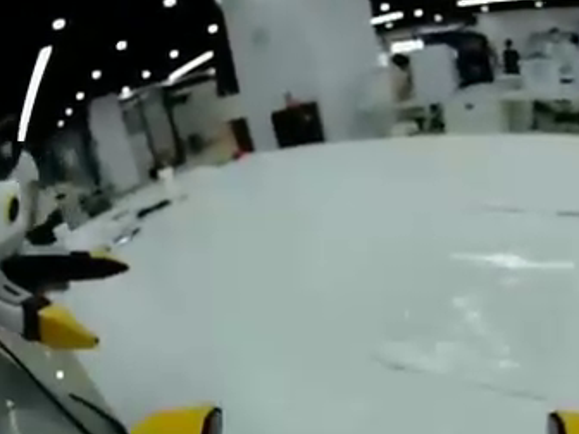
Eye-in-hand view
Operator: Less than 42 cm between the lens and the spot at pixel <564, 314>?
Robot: Yes
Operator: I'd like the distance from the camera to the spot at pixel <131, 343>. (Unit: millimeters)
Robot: Approx. 466 mm
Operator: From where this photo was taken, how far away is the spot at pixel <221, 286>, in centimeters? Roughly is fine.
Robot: Approx. 55 cm
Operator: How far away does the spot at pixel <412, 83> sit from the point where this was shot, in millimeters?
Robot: Approx. 2480 mm
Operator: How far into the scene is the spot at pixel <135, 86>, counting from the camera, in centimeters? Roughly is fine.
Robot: Approx. 515 cm
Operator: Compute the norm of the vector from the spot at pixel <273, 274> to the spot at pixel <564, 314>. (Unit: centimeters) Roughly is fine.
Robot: Approx. 39 cm
